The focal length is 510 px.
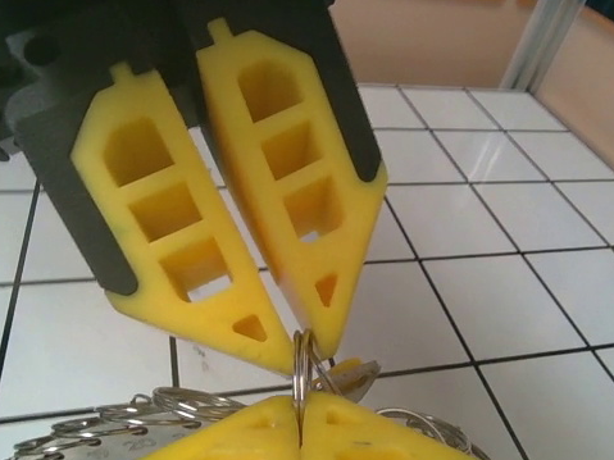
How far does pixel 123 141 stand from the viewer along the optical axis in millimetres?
90

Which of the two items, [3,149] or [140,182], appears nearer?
[140,182]

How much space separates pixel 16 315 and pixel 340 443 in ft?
1.015

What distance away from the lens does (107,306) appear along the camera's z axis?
1.086 ft

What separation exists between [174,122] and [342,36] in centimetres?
61.7

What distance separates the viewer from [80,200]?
3.36 inches

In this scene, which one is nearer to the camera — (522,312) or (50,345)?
(50,345)

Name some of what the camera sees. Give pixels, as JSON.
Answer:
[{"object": "thin keyring", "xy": [300, 367]}]

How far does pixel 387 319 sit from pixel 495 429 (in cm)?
9.8

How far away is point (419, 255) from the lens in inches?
16.65

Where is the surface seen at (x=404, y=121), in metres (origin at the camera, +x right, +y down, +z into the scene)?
(0.113, -0.126, 0.593)

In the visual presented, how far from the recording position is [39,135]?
0.275ft

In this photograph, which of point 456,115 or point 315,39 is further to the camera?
point 456,115

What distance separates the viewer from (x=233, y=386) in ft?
1.002

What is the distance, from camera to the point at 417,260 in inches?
16.50

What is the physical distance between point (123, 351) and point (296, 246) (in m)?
0.253

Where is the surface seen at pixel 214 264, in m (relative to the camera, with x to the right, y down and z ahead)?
(-0.018, 0.007, 0.100)

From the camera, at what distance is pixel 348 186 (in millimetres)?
96
